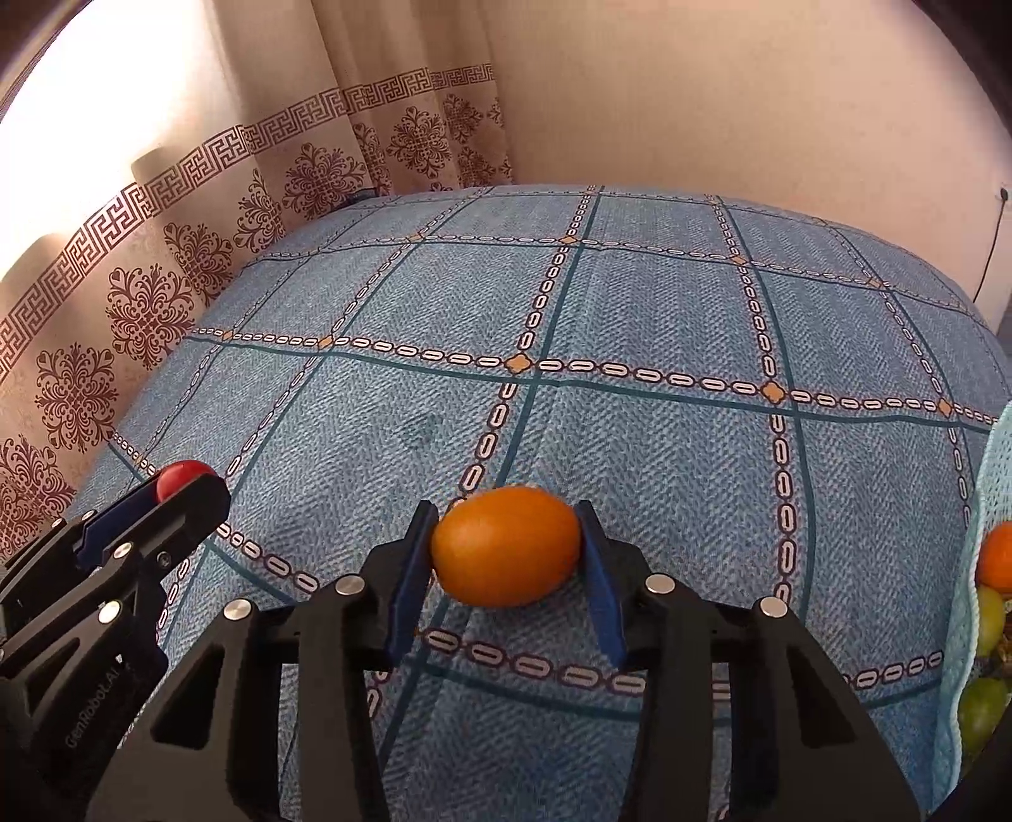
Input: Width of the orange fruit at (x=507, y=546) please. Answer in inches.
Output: Approximately 1.6 in.
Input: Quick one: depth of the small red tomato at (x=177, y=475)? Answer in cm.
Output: Approximately 10.0 cm.
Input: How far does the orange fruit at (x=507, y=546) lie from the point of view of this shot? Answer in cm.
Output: Approximately 9.4 cm.
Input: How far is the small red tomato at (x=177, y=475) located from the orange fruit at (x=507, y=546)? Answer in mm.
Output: Approximately 115 mm.
